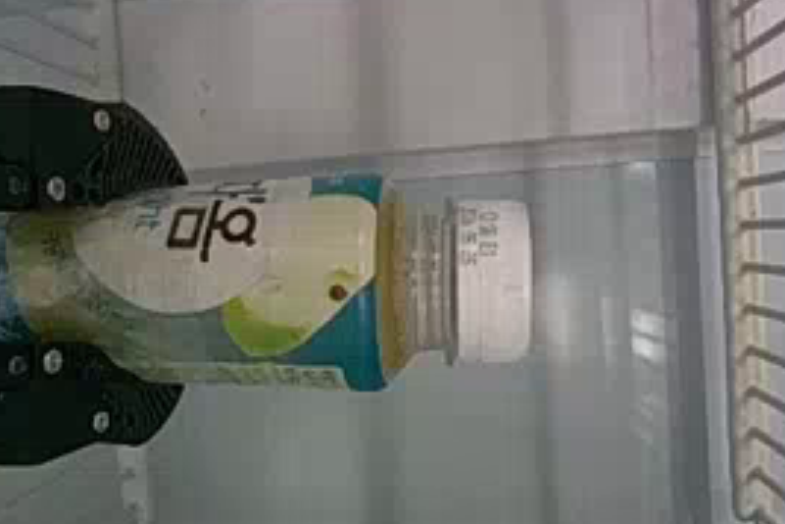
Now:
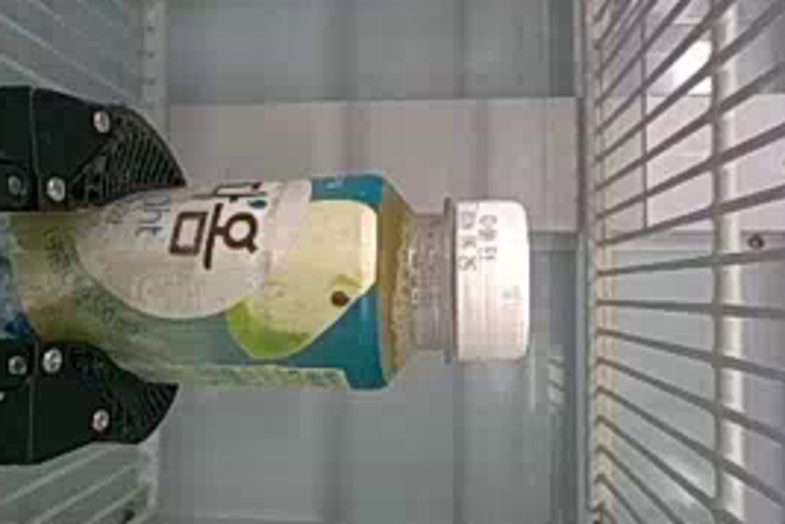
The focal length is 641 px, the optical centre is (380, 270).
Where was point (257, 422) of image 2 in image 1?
[274, 416]
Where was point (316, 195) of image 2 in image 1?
moved
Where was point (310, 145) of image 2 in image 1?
[313, 37]
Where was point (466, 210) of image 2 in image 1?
moved
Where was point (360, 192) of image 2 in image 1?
moved
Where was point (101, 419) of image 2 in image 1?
on the gripper
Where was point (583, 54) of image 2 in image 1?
out of view
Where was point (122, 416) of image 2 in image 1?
on the gripper
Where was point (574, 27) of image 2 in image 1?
out of view
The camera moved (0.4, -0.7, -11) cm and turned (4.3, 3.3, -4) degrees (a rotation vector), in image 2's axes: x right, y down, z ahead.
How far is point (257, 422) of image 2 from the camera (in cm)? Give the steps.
Same point in image 1: (274, 416)
Lens distortion: small
Corrected for the turn = (274, 416) rotated by (-4.3, -3.3, 4) degrees = (221, 460)
Disparity in y = 460 - 422 = 38 px
Pixels from centre = 460 - 270 = 190 px
Depth = (focal length * move down - pixels from centre * move ahead) / disparity = (641 * (-0.7) - 190 * (-11)) / 38 = (-448.7 - (-2090)) / 38 = 1641.3 / 38 = 43.2 cm
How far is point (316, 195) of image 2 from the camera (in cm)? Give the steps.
Same point in image 1: it moved, so can't triangulate
Depth: about 14.9 cm
